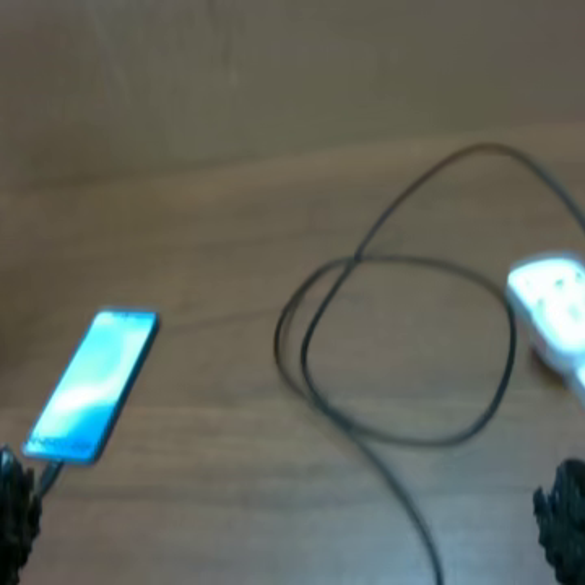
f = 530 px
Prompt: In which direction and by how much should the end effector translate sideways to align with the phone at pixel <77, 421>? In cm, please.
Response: It's 19.8 centimeters to the left.

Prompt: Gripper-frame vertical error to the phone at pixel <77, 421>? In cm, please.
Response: Move the gripper 22.9 centimeters down.

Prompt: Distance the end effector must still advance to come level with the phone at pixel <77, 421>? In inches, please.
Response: 11.9 inches more.

